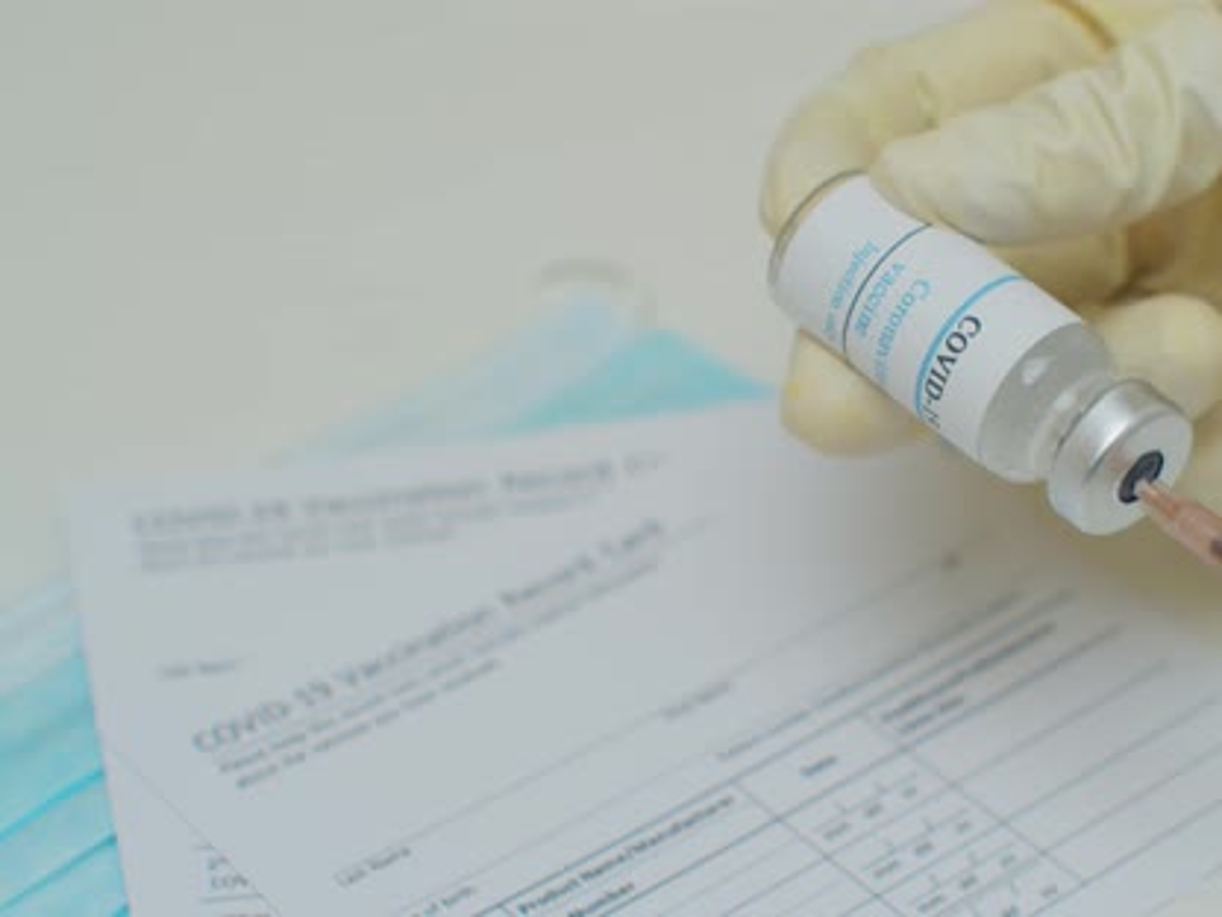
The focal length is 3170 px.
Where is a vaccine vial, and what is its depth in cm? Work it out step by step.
Position in the image: (976, 354)
Edges: (791, 218), (1170, 483)
Apparent span = √((1170 − 791)² + (483 − 218)²) = 462 px
Actual span ≈ 5.6 cm
Depth = focal length × actual span / apparent span = 3170 × 5.6 / 462 = 38.4 cm
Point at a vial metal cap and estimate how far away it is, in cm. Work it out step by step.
Position in the image: (1117, 457)
Edges: (1067, 518), (1164, 401)
Apparent span = √((1164 − 1067)² + (518 − 401)²) = 152 px
Actual span ≈ 1.8 cm
Depth = focal length × actual span / apparent span = 3170 × 1.8 / 152 = 37.5 cm
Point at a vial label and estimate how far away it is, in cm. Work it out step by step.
Position in the image: (912, 307)
Edges: (791, 227), (1011, 371)
Apparent span = √((1011 − 791)² + (371 − 227)²) = 263 px
Actual span ≈ 3.2 cm
Depth = focal length × actual span / apparent span = 3170 × 3.2 / 263 = 38.6 cm
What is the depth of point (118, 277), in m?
0.516
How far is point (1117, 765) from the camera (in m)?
0.420
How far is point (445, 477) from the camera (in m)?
0.467
